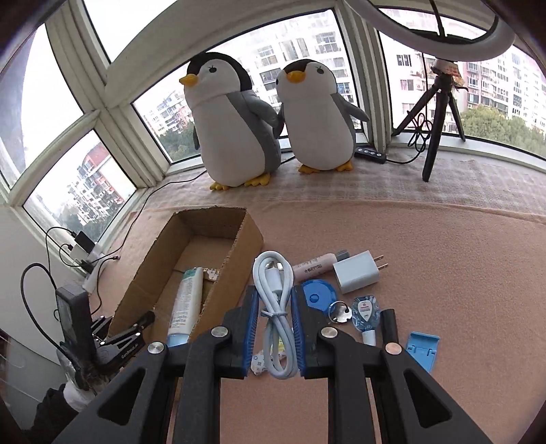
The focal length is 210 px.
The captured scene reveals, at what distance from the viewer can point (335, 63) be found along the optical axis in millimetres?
299

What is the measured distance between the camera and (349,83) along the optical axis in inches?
12.71

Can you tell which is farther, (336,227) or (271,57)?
(271,57)

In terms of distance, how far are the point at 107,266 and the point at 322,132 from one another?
0.633 metres

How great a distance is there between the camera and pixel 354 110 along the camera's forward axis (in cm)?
29.0

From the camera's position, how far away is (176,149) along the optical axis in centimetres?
61.9

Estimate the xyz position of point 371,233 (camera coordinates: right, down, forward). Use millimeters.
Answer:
(132, -4, 266)

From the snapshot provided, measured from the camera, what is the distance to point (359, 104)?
1.141ft

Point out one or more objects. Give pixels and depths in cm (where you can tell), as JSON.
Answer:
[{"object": "small blue-and-white tag", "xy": [365, 314], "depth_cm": 19.0}, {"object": "round blue disc", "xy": [319, 295], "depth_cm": 22.5}, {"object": "coiled white USB cable", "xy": [275, 301]}, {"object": "blue clip", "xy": [421, 350], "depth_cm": 15.2}, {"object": "white plug adapter", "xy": [357, 272], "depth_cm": 21.8}, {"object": "pinkish tube", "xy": [314, 268], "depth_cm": 24.5}]

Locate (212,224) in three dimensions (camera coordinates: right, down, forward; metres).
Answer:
(-0.100, -0.020, 0.336)

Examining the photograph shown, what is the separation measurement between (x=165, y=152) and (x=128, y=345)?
2.142 ft

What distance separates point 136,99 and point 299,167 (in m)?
0.563

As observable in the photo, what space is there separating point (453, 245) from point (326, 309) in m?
0.195

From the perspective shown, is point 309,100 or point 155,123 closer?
point 309,100

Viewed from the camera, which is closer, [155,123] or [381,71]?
[381,71]

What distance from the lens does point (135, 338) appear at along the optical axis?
0.209 meters

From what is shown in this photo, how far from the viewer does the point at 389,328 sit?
173 millimetres

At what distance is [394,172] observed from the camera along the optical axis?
0.325 m
